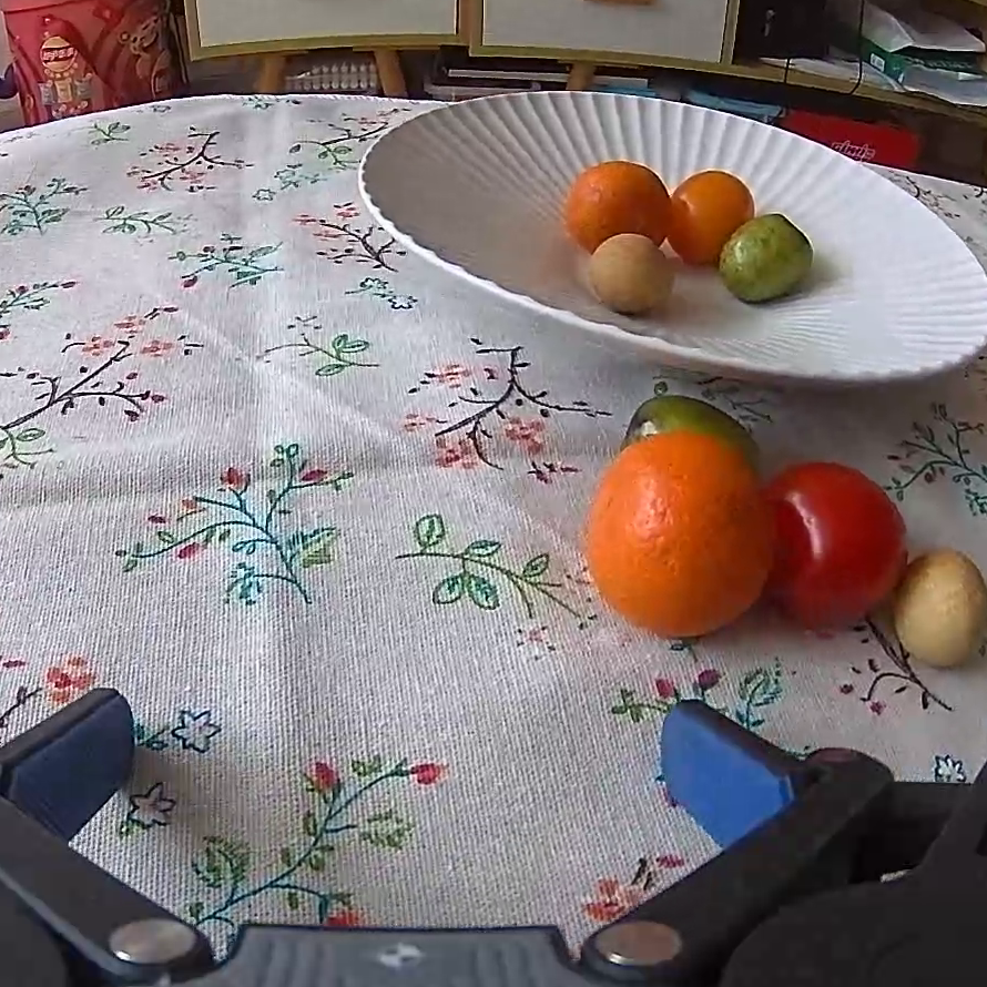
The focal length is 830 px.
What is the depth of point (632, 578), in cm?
15.6
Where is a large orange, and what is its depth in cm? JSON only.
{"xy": [679, 536], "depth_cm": 15.1}
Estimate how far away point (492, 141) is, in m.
0.29
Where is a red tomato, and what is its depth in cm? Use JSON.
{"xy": [840, 530], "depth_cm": 15.7}
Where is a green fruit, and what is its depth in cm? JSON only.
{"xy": [765, 261], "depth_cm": 24.5}
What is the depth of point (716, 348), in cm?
23.0
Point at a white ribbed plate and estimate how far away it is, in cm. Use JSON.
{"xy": [469, 180], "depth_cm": 27.5}
